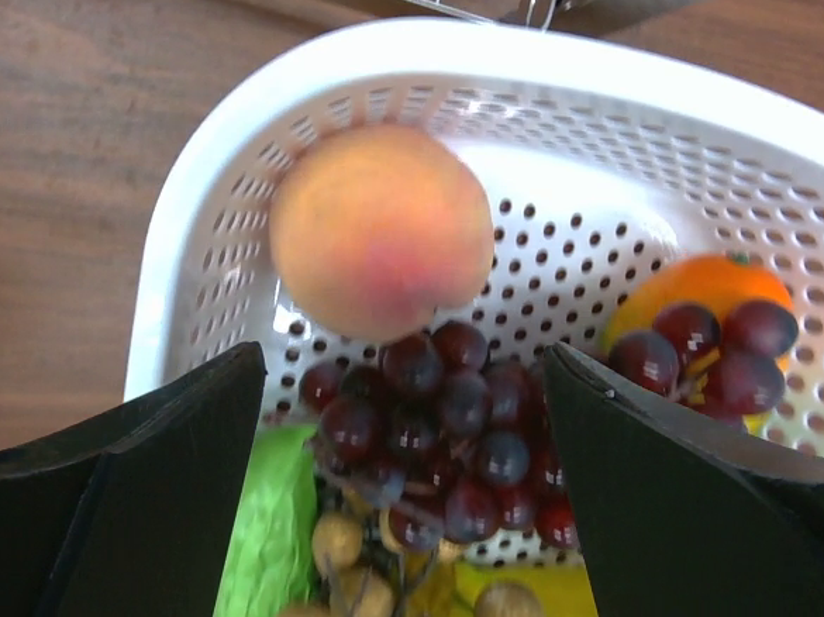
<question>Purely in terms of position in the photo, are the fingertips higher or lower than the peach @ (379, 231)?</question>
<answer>lower</answer>
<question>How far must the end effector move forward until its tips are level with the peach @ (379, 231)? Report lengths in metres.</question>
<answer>0.027 metres</answer>
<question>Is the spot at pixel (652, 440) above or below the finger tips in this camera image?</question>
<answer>below</answer>
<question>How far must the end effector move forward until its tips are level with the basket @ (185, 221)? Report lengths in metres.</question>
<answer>0.016 metres</answer>
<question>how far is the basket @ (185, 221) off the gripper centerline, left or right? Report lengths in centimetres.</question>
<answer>left: 5.2 centimetres</answer>
